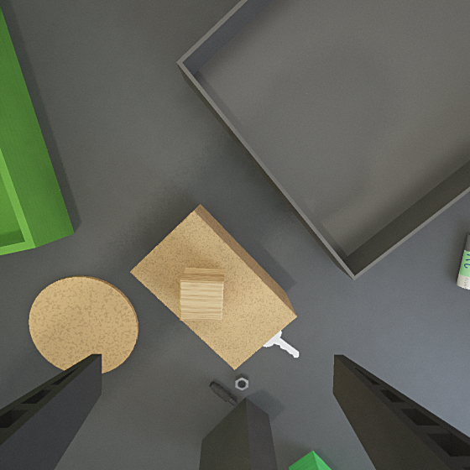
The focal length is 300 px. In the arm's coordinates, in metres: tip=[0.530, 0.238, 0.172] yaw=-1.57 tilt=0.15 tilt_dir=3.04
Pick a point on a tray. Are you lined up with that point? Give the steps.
Tray: at (346, 112)
Going straight down, the gripper lands at: (224, 267)
Offset right in the image ≈ 0.100 m
Offset up in the image ≈ 0.124 m
Image right, in the arm's axes = (cos(yaw), sin(yaw)) = (cos(-1.57), sin(-1.57)) = (0.001, -1.000)
Image up, in the arm's axes = (-sin(yaw), cos(yaw)) = (1.000, 0.001)
Move = offset right × image right + offset up × image up = 0.100 × (0.001, -1.000) + 0.124 × (1.000, 0.001) = (0.124, -0.100) m
Target = tip + move = (0.530, 0.238) + (0.124, -0.100) = (0.654, 0.138) m
Length of the move = √(0.124² + (-0.100)²) = 0.159 m
Lined up (within 0.02 m)? 0.159 ≥ 0.02, so no
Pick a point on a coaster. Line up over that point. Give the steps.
Coaster: at (83, 322)
Going straight down, the gripper lands at: (224, 267)
Offset right in the image ≈ -0.133 m
Offset up in the image ≈ -0.074 m
Image right, in the arm's axes = (cos(yaw), sin(yaw)) = (cos(-1.57), sin(-1.57)) = (0.001, -1.000)
Image up, in the arm's axes = (-sin(yaw), cos(yaw)) = (1.000, 0.001)
Move = offset right × image right + offset up × image up = -0.133 × (0.001, -1.000) + (-0.074) × (1.000, 0.001) = (-0.074, 0.133) m
Target = tip + move = (0.530, 0.238) + (-0.074, 0.133) = (0.456, 0.371) m
Length of the move = √((-0.074)² + 0.133²) = 0.152 m
Lined up to begin with (within 0.02 m)? 0.152 ≥ 0.02, so no
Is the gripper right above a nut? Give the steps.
Nut: at (243, 384)
Going straight down, the gripper lands at: (224, 267)
Offset right in the image ≈ 0.023 m
Offset up in the image ≈ -0.140 m
Image right, in the arm's axes = (cos(yaw), sin(yaw)) = (cos(-1.57), sin(-1.57)) = (0.001, -1.000)
Image up, in the arm's axes = (-sin(yaw), cos(yaw)) = (1.000, 0.001)
Move = offset right × image right + offset up × image up = 0.023 × (0.001, -1.000) + (-0.140) × (1.000, 0.001) = (-0.140, -0.023) m
Target = tip + move = (0.530, 0.238) + (-0.140, -0.023) = (0.390, 0.215) m
Length of the move = √((-0.140)² + (-0.023)²) = 0.142 m
Lined up (within 0.02 m)? 0.142 ≥ 0.02, so no
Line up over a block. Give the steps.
Block: at (201, 295)
Going straight down, the gripper lands at: (224, 267)
Offset right in the image ≈ -0.014 m
Offset up in the image ≈ -0.010 m
Image right, in the arm's axes = (cos(yaw), sin(yaw)) = (cos(-1.57), sin(-1.57)) = (0.001, -1.000)
Image up, in the arm's axes = (-sin(yaw), cos(yaw)) = (1.000, 0.001)
Move = offset right × image right + offset up × image up = -0.014 × (0.001, -1.000) + (-0.010) × (1.000, 0.001) = (-0.010, 0.014) m
Target = tip + move = (0.530, 0.238) + (-0.010, 0.014) = (0.520, 0.252) m
Length of the move = √((-0.010)² + 0.014²) = 0.017 m
Lined up to begin with (within 0.02 m)? 0.017 < 0.02, so yes
